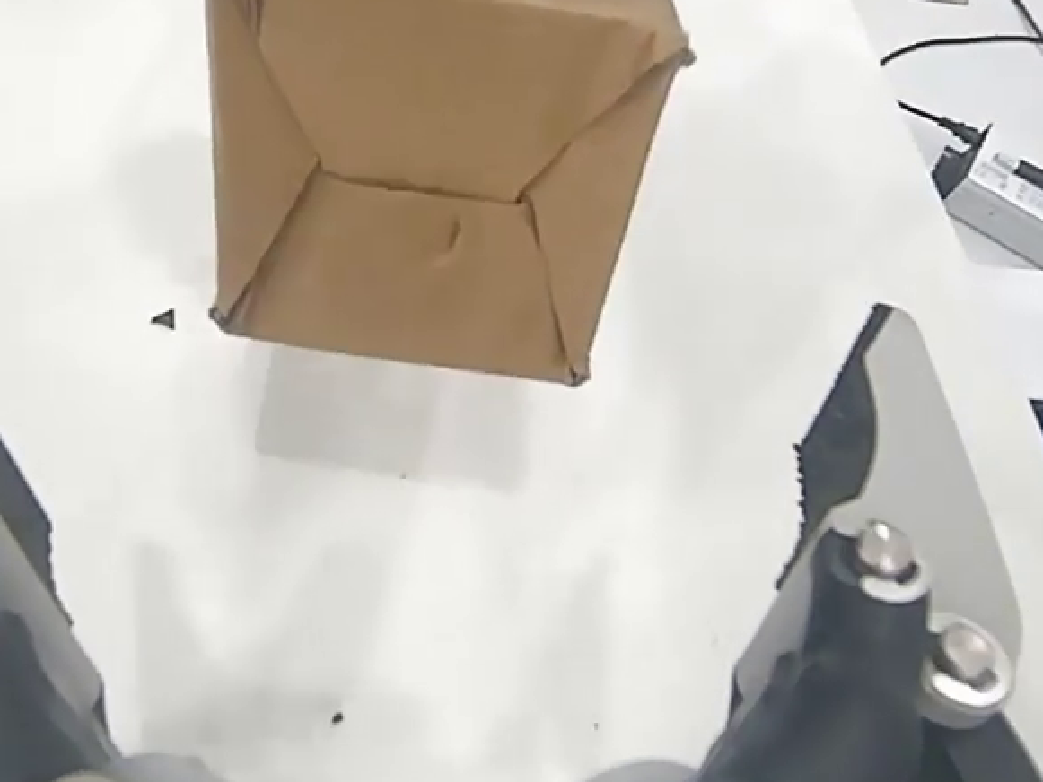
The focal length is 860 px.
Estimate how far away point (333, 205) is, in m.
0.17
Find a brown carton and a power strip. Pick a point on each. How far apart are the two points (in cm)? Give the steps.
Brown carton: at (444, 56), depth ≈ 14.3 cm
Power strip: at (995, 187), depth ≈ 111.7 cm
Offset in the image plane ≈ 78.1 cm
Depth offset = 111.7 − 14.3 = 97.4 cm
Straight-line distance = √(offset in the image plane² + depth offset²) = √(78.1² + 97.4²) = 124.8 cm
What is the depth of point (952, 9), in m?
1.50
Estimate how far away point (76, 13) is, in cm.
35.2
